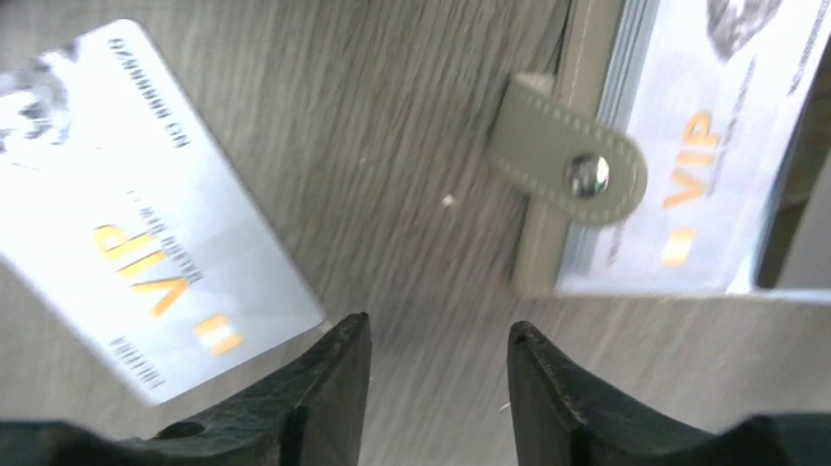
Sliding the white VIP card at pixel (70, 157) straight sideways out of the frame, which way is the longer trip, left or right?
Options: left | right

right

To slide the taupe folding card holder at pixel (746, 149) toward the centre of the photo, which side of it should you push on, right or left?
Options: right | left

right

